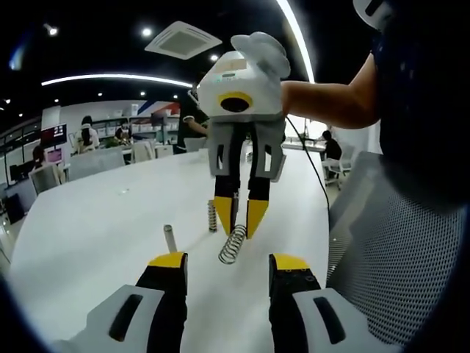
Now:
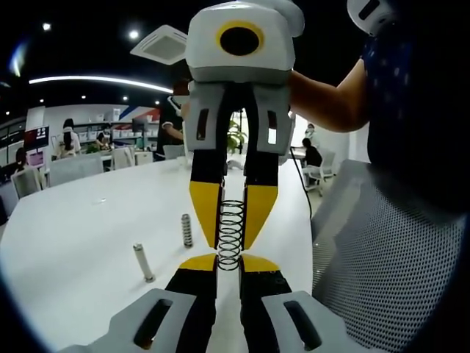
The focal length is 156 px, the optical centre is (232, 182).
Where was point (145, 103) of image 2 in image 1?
[164, 97]
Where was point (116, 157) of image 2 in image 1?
[136, 151]
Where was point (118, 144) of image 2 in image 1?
[137, 138]
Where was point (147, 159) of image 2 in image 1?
[167, 152]
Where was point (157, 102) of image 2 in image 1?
[176, 96]
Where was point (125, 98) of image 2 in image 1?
[142, 93]
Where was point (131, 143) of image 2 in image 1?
[150, 137]
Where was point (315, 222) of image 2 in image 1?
[332, 215]
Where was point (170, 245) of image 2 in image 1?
[195, 230]
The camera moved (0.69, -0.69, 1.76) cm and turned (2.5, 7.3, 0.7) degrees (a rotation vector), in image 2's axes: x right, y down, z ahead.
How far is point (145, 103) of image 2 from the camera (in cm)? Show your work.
Match in image 1: (164, 97)
Lens distortion: too large to triangulate
Estimated depth ≈ 388.4 cm
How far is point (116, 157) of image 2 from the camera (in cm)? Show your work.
Match in image 1: (136, 151)
Lens distortion: too large to triangulate
Estimated depth ≈ 219.6 cm
